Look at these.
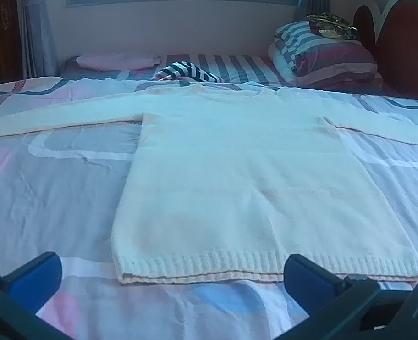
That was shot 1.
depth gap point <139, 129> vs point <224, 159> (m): 0.079
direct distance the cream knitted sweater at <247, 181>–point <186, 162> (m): 0.096
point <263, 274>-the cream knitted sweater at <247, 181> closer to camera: point <263, 274>
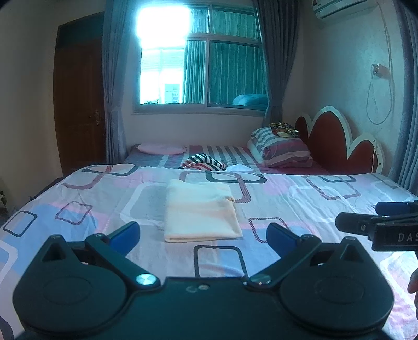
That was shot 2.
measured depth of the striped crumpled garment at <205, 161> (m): 1.276
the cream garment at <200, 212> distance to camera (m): 0.497
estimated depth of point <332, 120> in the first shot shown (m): 0.676
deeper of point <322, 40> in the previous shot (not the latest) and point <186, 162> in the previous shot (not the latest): point <322, 40> in the previous shot (not the latest)
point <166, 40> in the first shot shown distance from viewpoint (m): 2.134
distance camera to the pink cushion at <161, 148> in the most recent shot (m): 1.949
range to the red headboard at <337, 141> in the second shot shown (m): 1.419
